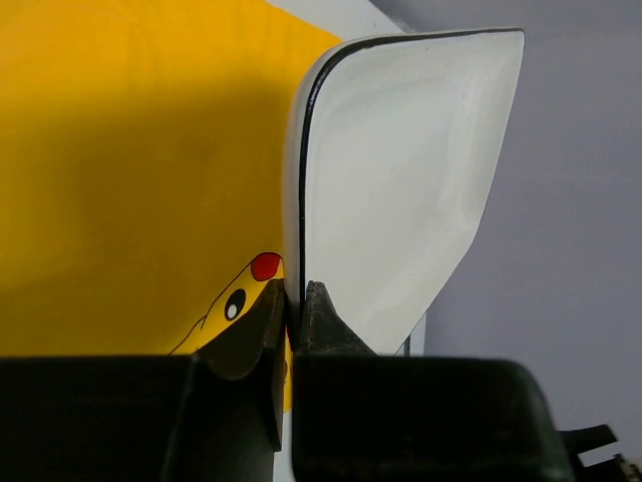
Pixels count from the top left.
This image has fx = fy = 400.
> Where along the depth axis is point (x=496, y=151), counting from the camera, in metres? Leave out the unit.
0.302
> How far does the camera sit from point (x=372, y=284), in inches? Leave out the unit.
8.4
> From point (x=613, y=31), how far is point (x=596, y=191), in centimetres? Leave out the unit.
26.4
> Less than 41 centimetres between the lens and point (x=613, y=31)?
no
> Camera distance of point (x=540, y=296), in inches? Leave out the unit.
31.3
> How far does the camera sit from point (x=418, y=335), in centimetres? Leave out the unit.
83.5
